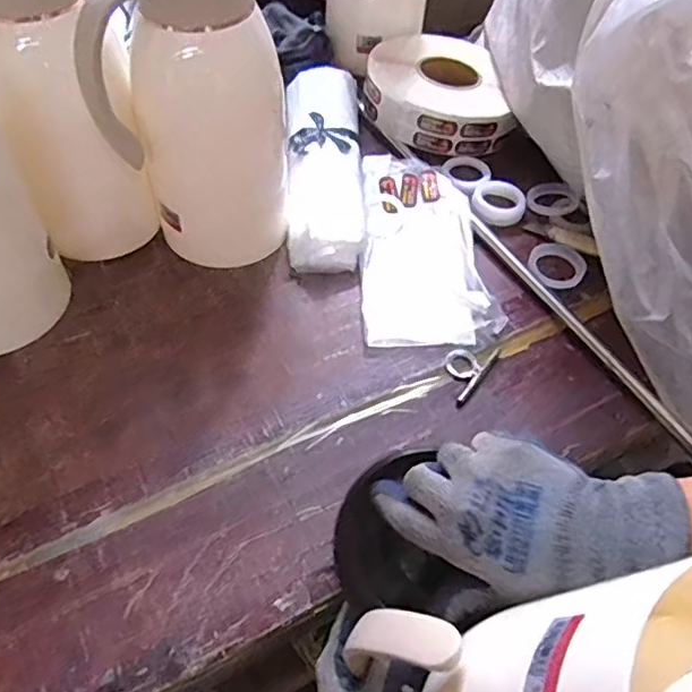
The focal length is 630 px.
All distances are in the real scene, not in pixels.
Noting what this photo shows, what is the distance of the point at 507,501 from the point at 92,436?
33.6 centimetres

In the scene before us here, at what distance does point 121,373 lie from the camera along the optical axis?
0.548 metres

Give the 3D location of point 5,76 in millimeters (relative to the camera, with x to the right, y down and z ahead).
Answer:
(-276, -218, 505)

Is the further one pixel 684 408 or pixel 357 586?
pixel 684 408

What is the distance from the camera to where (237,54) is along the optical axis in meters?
0.512

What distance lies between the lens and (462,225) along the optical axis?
0.670 metres

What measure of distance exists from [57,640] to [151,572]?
70mm

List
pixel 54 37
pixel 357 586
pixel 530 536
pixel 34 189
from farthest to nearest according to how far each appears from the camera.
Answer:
1. pixel 34 189
2. pixel 54 37
3. pixel 357 586
4. pixel 530 536

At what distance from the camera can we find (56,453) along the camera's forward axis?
50.2cm

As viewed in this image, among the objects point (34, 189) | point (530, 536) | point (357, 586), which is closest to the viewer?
point (530, 536)

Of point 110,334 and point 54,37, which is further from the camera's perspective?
point 110,334

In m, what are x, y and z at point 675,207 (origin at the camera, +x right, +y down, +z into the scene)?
(0.252, -0.106, 0.486)

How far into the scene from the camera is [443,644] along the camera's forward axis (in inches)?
12.21

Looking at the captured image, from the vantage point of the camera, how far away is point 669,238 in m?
0.484

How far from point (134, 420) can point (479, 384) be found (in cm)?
29.8

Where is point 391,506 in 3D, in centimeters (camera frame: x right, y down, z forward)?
(2.9, 10.1, 40.3)

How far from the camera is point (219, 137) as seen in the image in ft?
1.835

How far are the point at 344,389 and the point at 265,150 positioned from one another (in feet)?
0.760

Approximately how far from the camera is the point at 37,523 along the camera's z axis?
0.466 metres

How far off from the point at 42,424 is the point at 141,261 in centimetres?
19.1

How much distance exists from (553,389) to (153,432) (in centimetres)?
34.8

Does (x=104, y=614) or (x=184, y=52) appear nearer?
(x=104, y=614)

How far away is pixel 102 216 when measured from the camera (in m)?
0.602
